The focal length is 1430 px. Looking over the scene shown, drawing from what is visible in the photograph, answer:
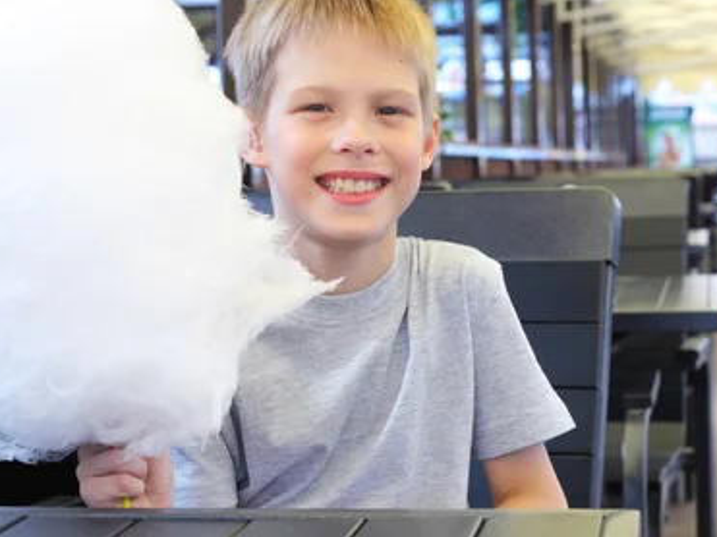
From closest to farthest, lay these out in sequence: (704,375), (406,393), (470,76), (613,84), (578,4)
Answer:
(406,393)
(704,375)
(470,76)
(578,4)
(613,84)

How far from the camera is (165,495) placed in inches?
53.1

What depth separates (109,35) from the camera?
3.45 ft

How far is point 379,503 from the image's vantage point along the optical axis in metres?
1.49

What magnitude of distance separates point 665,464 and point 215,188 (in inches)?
75.3

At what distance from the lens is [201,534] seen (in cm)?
103

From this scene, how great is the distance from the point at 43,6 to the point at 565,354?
51.7 inches

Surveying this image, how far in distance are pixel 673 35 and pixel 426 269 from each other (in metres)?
16.8

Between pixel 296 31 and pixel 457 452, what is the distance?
1.56 feet

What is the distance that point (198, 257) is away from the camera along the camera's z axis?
104 cm

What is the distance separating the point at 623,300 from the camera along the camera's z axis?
2926 millimetres

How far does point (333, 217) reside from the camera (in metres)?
1.47

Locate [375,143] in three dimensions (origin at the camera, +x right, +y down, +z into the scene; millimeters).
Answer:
(18, -127, 1457)

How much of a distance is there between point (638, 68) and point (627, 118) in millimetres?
1037

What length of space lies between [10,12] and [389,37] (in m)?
0.53

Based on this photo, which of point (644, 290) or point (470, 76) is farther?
point (470, 76)

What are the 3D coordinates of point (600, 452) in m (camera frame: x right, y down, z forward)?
(0.37, 0.28, 2.15)

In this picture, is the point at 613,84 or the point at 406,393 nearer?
the point at 406,393

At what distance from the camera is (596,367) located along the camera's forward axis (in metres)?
2.19

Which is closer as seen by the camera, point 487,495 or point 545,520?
point 545,520

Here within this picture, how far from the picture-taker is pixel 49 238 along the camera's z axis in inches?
39.1

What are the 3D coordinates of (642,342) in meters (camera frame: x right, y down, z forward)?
(0.72, 0.19, 3.58)

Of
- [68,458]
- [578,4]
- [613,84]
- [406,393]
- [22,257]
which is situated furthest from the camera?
[613,84]
